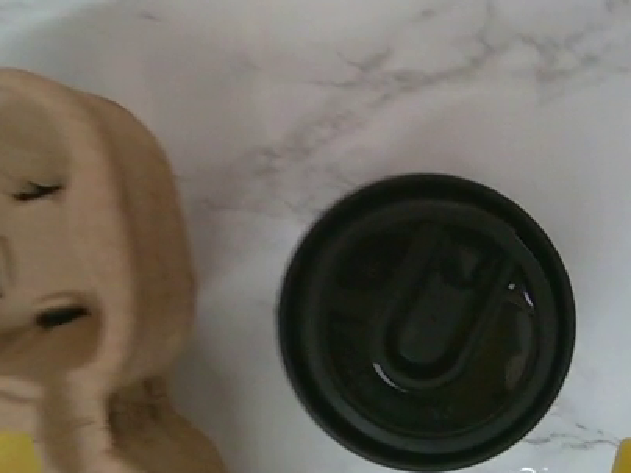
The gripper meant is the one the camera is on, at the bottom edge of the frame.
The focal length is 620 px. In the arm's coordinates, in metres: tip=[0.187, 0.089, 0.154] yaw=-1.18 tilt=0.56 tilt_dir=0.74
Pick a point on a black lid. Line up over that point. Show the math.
Black lid: pixel (427, 311)
Where the gripper would land: (395, 366)
Error right in the image ~ 0.009 m
Error up in the image ~ 0.018 m
Image right, in the arm's axes = (cos(yaw), sin(yaw)) = (cos(-1.18), sin(-1.18)) = (0.381, -0.925)
Image up, in the arm's axes = (-sin(yaw), cos(yaw)) = (0.925, 0.381)
Move = error right * image right + error up * image up = 0.009 * (0.381, -0.925) + 0.018 * (0.925, 0.381) = (0.020, -0.001) m
New position = tip + move = (0.187, 0.089) + (0.020, -0.001) = (0.207, 0.088) m
Length of the move = sqrt(0.020**2 + (-0.001)**2) = 0.02002 m
Lined up already (within 0.02 m)? 0.02002 >= 0.02, so no
